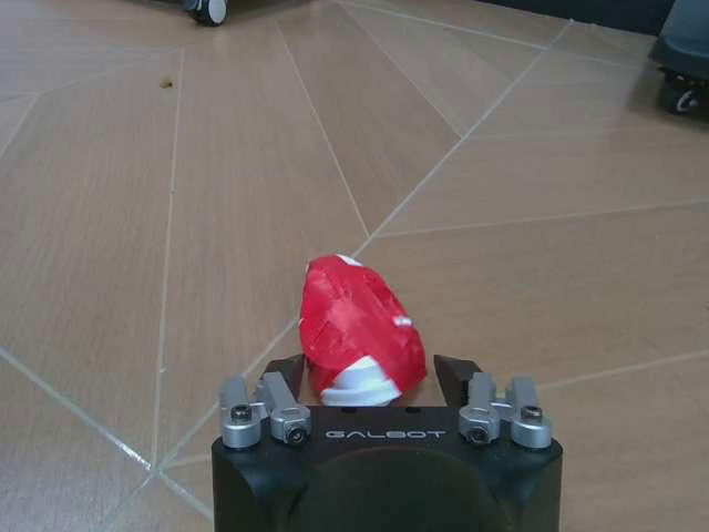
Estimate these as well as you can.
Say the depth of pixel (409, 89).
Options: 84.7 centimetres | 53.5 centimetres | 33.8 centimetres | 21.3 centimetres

53.5 centimetres

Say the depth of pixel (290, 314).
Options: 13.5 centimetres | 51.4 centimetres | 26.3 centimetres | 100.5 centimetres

26.3 centimetres

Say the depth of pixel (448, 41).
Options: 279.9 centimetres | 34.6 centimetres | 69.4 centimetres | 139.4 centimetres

69.4 centimetres

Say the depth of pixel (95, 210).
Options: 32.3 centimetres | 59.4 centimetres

32.3 centimetres

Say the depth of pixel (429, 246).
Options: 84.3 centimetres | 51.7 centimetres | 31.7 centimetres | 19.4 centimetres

31.7 centimetres

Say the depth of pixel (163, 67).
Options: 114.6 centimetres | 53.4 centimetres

53.4 centimetres

